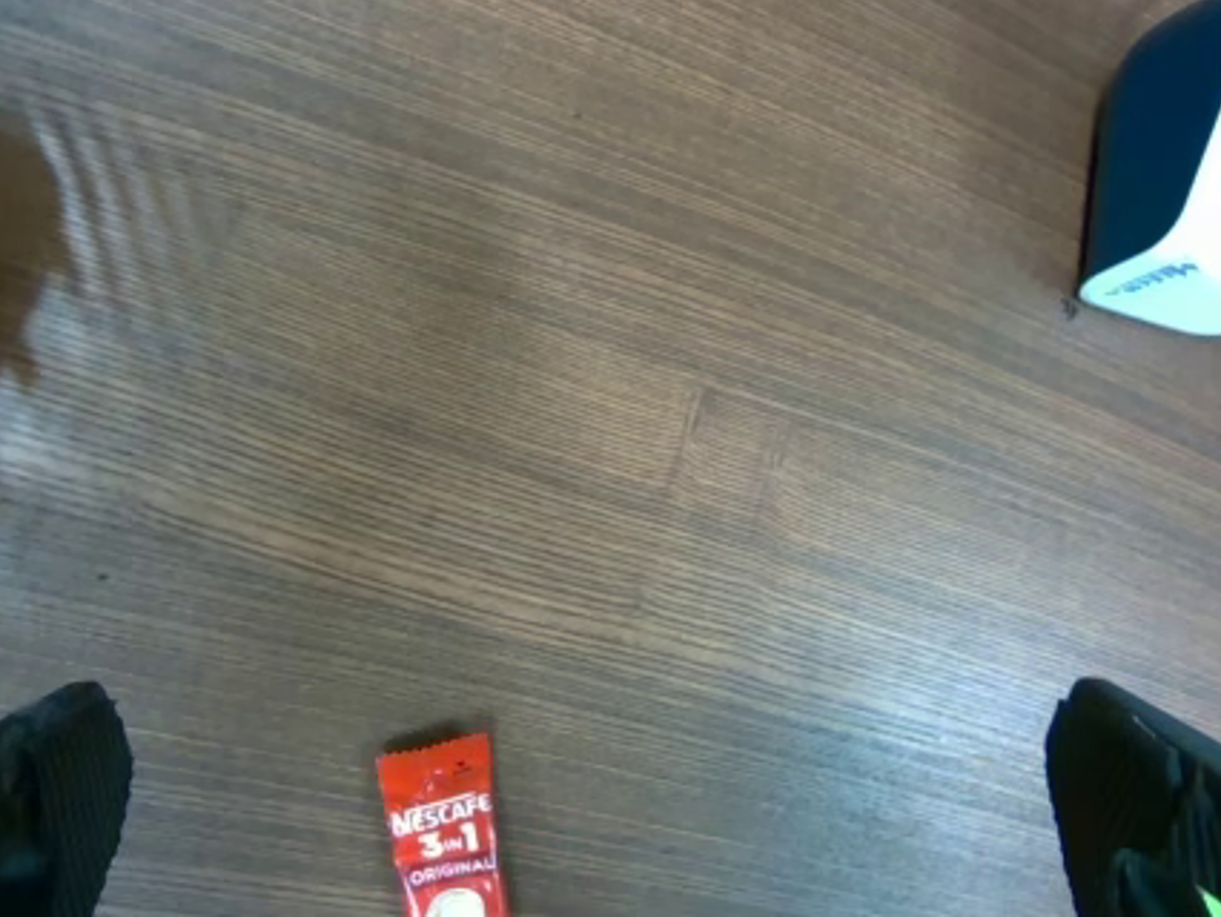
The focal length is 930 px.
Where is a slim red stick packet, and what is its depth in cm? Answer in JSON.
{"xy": [434, 778], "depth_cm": 28.4}
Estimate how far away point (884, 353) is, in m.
0.356
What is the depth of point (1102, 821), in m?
0.086
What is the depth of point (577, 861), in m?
0.300
